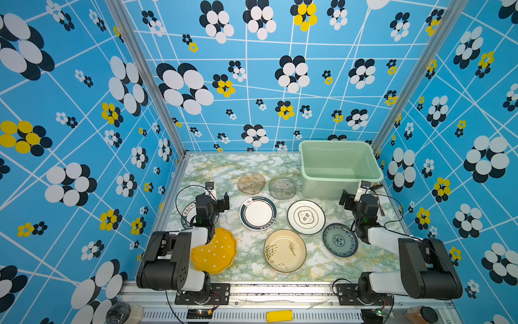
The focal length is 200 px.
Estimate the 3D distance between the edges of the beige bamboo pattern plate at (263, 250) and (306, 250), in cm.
17.9
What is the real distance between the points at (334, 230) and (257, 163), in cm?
55.0
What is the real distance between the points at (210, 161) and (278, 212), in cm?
51.6
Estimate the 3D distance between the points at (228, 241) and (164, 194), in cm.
47.9
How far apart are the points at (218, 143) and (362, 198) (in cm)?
86.2
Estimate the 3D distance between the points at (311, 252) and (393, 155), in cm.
69.1
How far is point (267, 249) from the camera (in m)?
0.846
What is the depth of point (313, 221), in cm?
93.9
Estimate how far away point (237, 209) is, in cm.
98.7
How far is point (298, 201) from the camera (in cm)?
99.1
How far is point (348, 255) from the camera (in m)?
0.834
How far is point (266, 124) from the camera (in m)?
1.125
